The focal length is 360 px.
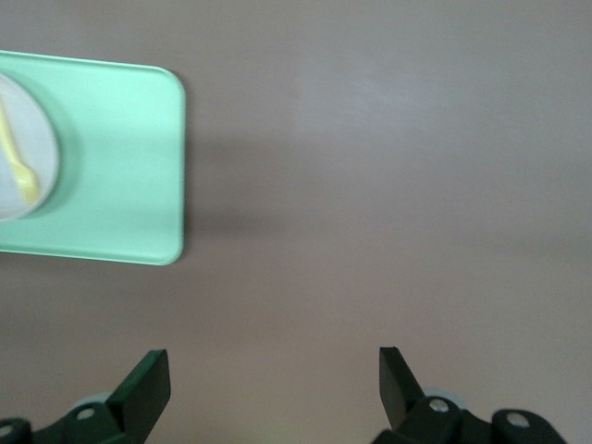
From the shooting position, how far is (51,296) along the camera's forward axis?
1.768ft

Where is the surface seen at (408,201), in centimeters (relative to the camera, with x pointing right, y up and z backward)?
(15.3, 3.1, -49.8)

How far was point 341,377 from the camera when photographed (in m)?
0.578

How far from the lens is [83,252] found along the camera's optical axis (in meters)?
0.516

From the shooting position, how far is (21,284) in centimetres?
53.3

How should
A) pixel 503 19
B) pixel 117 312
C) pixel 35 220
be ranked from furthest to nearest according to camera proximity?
pixel 117 312 > pixel 35 220 > pixel 503 19

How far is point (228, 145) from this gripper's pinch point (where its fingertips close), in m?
0.363

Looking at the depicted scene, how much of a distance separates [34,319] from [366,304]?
513 millimetres

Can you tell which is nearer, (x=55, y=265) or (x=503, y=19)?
(x=503, y=19)

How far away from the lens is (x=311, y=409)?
23.46 inches

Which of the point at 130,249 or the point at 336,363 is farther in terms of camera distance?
the point at 336,363

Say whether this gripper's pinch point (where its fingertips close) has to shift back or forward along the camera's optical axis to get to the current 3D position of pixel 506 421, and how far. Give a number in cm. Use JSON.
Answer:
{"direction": "back", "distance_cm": 6.9}

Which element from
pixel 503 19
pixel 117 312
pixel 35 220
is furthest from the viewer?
pixel 117 312

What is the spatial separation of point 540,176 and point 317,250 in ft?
1.061

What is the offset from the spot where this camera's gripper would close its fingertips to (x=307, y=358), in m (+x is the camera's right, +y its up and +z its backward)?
(0.025, -0.155, -0.404)

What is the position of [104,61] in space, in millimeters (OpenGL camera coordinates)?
(-245, 204, -447)

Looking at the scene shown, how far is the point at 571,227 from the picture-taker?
1.663 ft

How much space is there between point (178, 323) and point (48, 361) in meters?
0.229

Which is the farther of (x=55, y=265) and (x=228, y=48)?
(x=55, y=265)

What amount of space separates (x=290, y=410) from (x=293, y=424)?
3.0 cm

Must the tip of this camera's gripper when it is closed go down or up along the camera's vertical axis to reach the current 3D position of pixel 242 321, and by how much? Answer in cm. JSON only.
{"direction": "down", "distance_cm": 9.1}

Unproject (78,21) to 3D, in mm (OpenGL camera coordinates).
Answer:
(-270, 248, -435)

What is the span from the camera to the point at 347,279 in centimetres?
53.1

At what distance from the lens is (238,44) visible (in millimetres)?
443

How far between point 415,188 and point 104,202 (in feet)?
1.418

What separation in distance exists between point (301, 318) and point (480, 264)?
27.8 cm

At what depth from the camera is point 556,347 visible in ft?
1.840
